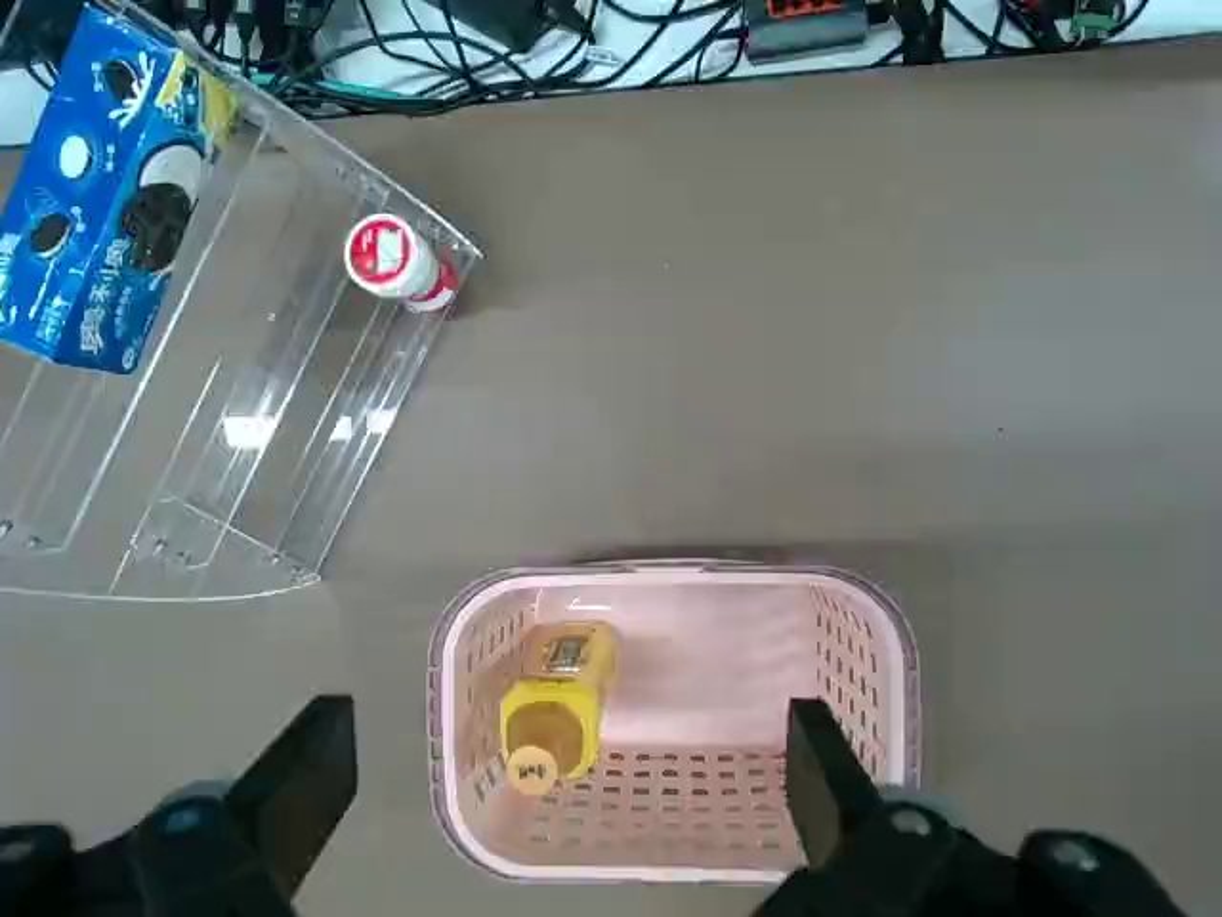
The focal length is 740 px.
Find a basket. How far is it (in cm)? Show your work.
Position in the image: (879, 652)
Edges: (428, 722), (919, 722)
Size in the image = 919 − 428 = 491 px
True size ≈ 29.9 cm
Distance = focal length × true size ÷ size in the image = 740 × 29.9 ÷ 491 = 45.1 cm
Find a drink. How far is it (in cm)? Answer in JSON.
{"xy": [550, 698], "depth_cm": 45.3}
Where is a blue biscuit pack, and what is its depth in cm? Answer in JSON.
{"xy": [105, 191], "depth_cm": 37.8}
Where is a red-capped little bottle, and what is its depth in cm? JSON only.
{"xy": [392, 260], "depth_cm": 50.7}
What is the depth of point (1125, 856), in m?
0.088
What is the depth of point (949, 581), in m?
0.608
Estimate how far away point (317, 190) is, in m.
0.626
